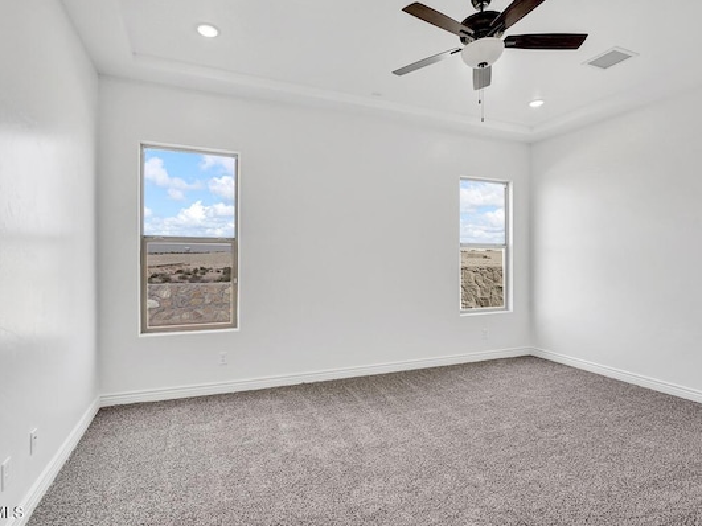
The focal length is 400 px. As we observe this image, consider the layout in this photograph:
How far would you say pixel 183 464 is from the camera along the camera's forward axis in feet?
7.89

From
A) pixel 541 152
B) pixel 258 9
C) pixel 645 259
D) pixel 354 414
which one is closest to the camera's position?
pixel 258 9

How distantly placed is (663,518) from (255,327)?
3065 millimetres

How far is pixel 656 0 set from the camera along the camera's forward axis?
2361 millimetres

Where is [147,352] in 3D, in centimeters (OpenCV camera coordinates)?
(-174, 76, 342)

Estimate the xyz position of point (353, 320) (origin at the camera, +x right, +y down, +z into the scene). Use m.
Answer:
(0.03, 0.60, 4.13)

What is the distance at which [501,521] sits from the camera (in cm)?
187

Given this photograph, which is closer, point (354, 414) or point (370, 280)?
point (354, 414)

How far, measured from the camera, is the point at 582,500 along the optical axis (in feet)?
6.64

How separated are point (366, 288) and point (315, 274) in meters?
0.59

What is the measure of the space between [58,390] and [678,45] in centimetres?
473

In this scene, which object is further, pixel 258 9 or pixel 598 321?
pixel 598 321

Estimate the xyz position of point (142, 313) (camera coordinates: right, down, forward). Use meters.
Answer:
(-1.80, 0.44, 3.44)

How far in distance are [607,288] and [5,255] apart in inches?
192

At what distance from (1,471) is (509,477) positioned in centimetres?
243

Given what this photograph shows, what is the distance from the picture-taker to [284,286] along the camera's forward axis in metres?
3.84

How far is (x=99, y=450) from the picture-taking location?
8.43 feet

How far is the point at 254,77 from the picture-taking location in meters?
3.44

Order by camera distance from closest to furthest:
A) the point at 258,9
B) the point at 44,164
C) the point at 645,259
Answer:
the point at 44,164 < the point at 258,9 < the point at 645,259

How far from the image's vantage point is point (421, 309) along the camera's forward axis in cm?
445

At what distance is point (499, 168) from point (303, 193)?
8.44 ft

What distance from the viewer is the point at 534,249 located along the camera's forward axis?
5047 mm

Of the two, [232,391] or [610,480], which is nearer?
[610,480]
